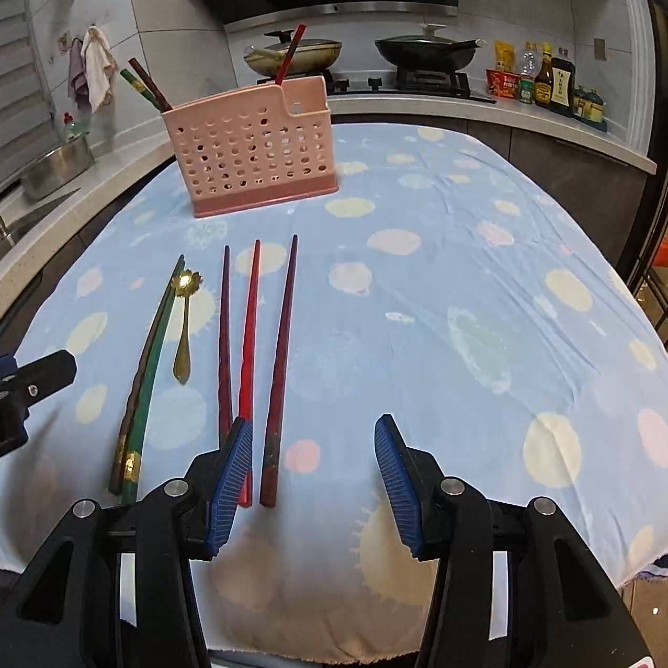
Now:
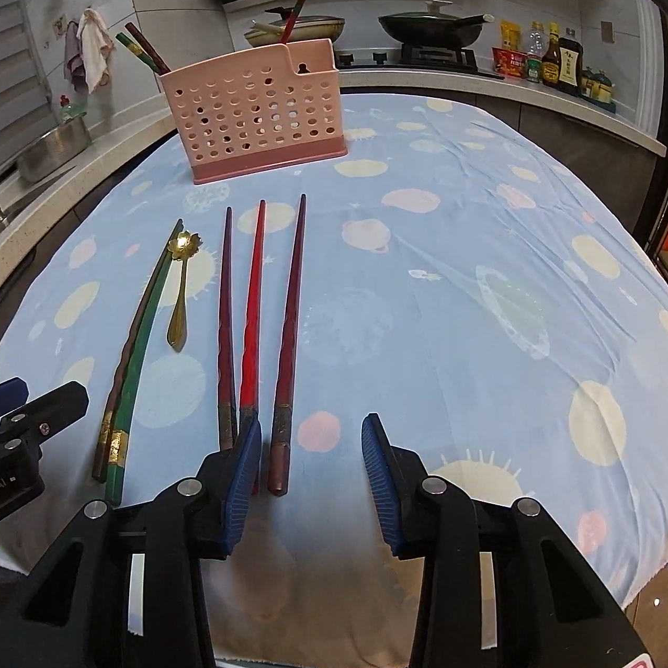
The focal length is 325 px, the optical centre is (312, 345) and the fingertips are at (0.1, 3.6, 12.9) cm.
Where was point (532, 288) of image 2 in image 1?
[499, 327]
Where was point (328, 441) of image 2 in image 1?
[310, 464]
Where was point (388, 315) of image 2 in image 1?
[366, 355]
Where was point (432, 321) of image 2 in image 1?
[403, 361]
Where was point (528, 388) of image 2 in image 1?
[487, 420]
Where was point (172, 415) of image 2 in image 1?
[178, 439]
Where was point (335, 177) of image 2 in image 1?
[325, 216]
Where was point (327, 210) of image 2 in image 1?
[316, 251]
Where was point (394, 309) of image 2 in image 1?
[371, 350]
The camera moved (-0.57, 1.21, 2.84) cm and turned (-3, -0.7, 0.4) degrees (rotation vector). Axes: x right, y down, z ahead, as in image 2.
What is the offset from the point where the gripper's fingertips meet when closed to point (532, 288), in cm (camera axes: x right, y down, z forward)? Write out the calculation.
Match in image 1: (499, 327)
Lens distortion: too large to triangulate
Estimated depth ≈ 17.1 cm
Right of the camera ≈ 14.0 cm
Down from the camera ≈ -3.6 cm
Offset = (right, down, depth) - fingertips = (14.0, -3.6, 17.1) - (0.1, 3.6, 12.9) = (13.9, -7.2, 4.2) cm
If I closed now, would that point be between the fingertips? no
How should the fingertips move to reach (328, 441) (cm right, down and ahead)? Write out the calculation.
Match in image 1: (310, 464)
Lens distortion: too large to triangulate
Estimated depth ≈ 13.5 cm
Right of the camera = (x - centre x) · depth / focal length = (328 - 312) · 13.5 / 325 = 0.7 cm
Down from the camera = (y - centre y) · depth / focal length = (441 - 345) · 13.5 / 325 = 4.0 cm
Offset = (right, down, depth) - fingertips = (0.7, 4.0, 13.5) - (0.1, 3.6, 12.9) = (0.6, 0.4, 0.6) cm
If I closed now, would that point be between the fingertips? yes
